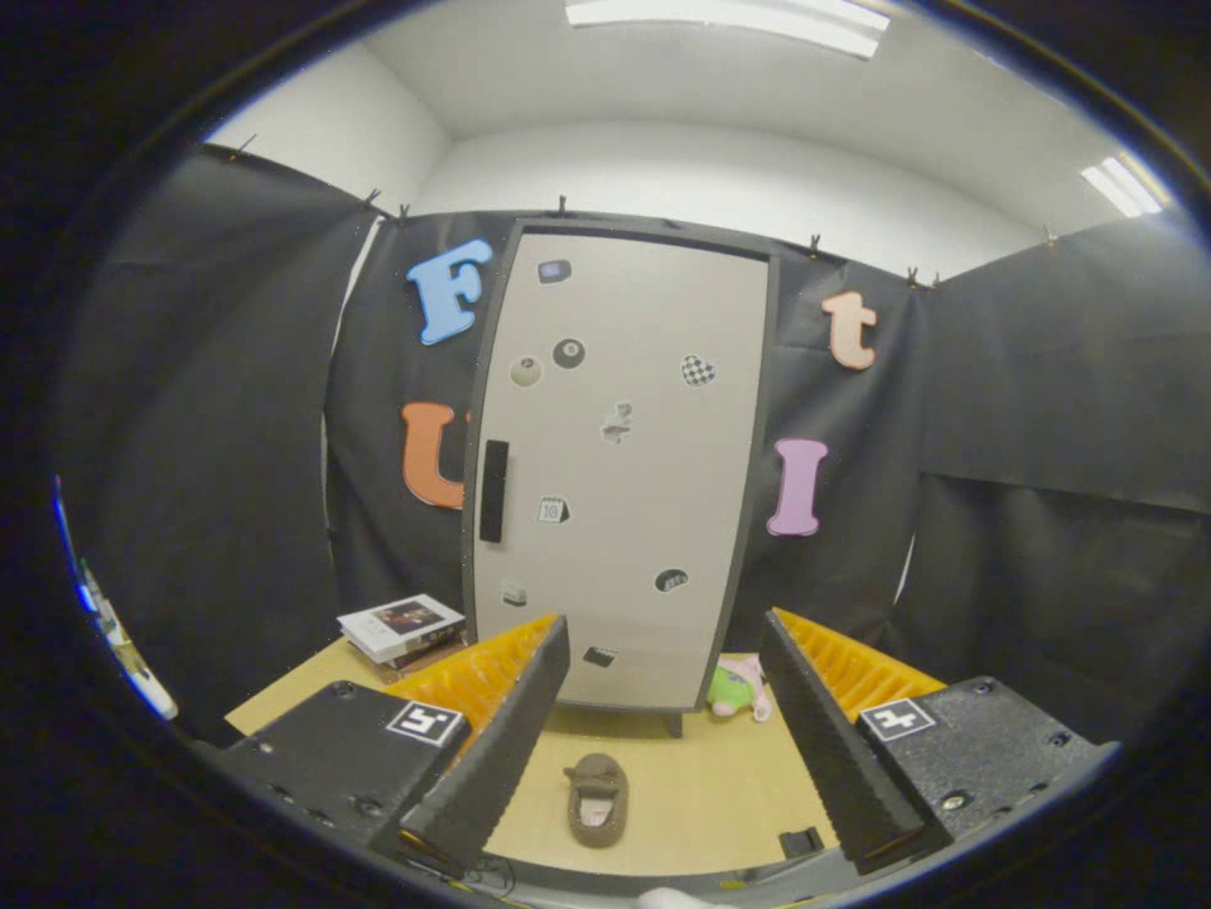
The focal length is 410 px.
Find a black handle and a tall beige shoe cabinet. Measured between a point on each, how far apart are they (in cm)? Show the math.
Black handle: pixel (492, 491), depth ≈ 53.5 cm
Tall beige shoe cabinet: pixel (622, 469), depth ≈ 54.8 cm
Offset across the image ≈ 18.6 cm
Depth offset = 54.8 − 53.5 = 1.3 cm
Distance = √(offset across the image² + depth offset²) = √(18.6² + 1.3²) = 18.6 cm
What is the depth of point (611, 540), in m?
0.554
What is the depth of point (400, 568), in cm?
98.3
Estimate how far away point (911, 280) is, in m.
1.048
